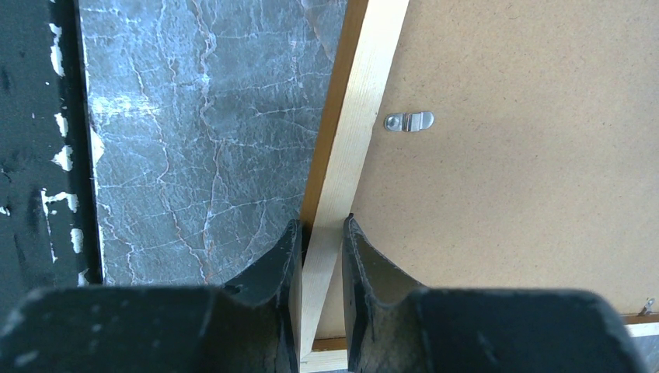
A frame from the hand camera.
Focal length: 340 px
Relative to the camera, is the point at 309,118 nearer than the point at 572,188? Answer: yes
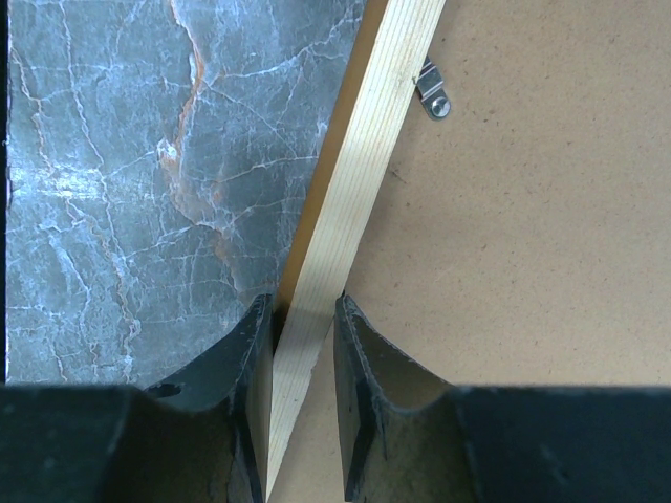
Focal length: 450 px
Relative to the camera, is the point at 500,444 nearer than the point at 408,283? Answer: yes
